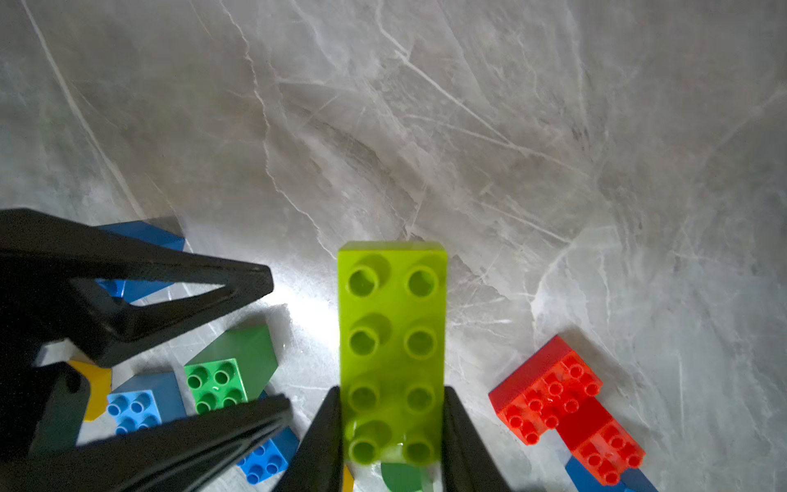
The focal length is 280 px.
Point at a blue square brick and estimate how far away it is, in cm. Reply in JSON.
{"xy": [146, 402], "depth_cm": 18.2}
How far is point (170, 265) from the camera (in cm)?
9.9
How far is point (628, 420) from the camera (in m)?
0.203
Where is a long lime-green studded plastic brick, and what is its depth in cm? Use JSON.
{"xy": [392, 275], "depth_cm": 7.8}
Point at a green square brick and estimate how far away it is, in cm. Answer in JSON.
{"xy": [230, 371], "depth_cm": 15.6}
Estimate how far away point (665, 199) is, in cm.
17.4
